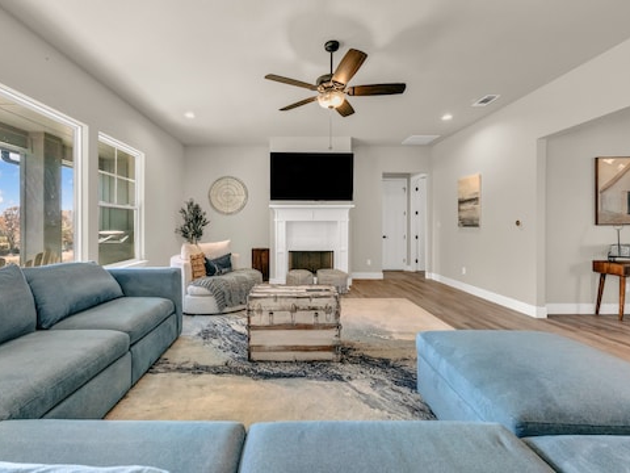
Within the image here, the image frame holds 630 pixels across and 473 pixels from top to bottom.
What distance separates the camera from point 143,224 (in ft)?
15.7

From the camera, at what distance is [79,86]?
10.5ft

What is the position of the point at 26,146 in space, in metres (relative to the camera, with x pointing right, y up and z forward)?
(-2.71, 0.85, 2.81)

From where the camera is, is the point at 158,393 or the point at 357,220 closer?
the point at 158,393

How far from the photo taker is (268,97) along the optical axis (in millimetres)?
4116

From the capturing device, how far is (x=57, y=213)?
10.4ft

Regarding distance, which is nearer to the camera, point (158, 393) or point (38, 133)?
point (158, 393)

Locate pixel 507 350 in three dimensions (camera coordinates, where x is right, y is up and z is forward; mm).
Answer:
(931, -556, 1689)

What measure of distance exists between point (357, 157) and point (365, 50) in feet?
11.8

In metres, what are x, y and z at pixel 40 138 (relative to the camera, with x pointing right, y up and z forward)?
(-2.68, 0.95, 2.93)

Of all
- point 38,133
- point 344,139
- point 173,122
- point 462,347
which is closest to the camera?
point 462,347

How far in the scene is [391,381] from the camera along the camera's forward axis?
7.50 feet

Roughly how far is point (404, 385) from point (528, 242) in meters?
3.08

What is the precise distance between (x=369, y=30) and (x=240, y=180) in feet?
14.0

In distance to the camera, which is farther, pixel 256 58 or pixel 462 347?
pixel 256 58

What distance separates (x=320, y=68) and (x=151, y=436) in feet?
11.4

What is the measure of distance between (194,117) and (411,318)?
13.5 ft

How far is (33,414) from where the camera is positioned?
3.85 ft

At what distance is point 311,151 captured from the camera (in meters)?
6.04

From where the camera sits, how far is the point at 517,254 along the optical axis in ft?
14.8

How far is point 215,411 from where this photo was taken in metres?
1.83

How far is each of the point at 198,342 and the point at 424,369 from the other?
6.39ft

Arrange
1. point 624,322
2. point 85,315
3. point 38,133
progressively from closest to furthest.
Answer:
point 85,315
point 38,133
point 624,322
